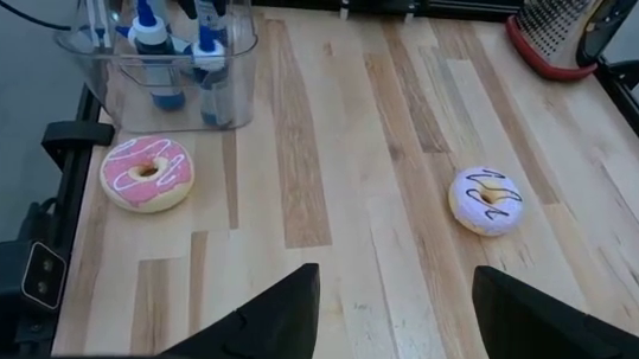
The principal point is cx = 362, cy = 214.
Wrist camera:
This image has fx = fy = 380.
Please provide the x, y, z coordinates, in metres, of the bottle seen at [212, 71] in a frame centered at the closed fingertips of the gripper and aligned with the camera (x right, y down, z forward).
-0.154, -0.157, 0.257
Please provide the x, y, z coordinates, in metres, of the white donut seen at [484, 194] in a frame centered at the closed fingertips of the gripper and aligned with the camera (x right, y down, z forward).
0.127, -0.043, 0.322
